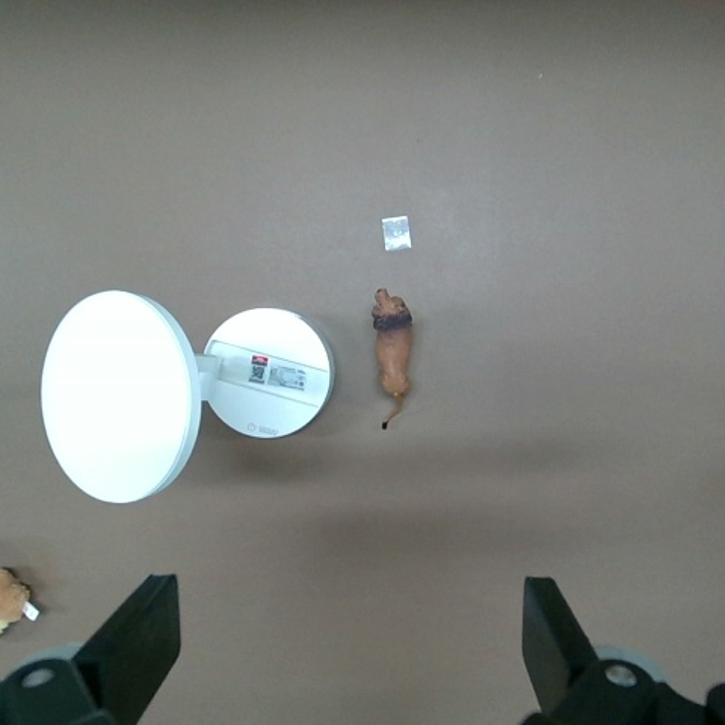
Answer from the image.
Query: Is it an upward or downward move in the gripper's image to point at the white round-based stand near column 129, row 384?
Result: Up.
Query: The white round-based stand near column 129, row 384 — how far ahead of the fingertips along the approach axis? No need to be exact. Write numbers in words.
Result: One hundred fifty-four millimetres.
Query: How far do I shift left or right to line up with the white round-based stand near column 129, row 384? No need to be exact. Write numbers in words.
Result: Left by one hundred thirty-one millimetres.
